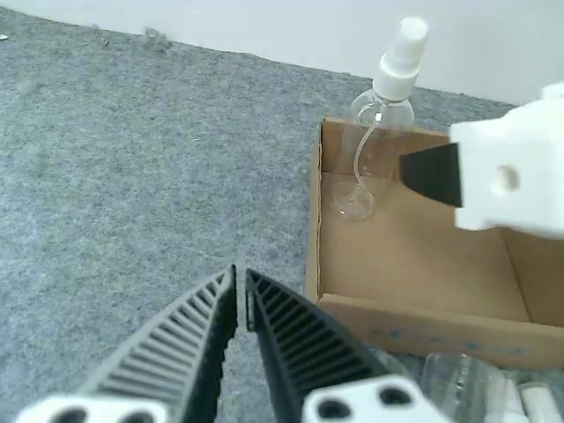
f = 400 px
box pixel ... <415, 326>
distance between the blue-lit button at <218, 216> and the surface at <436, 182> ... No blue-lit button in this image.
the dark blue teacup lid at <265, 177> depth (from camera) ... Not in this picture.
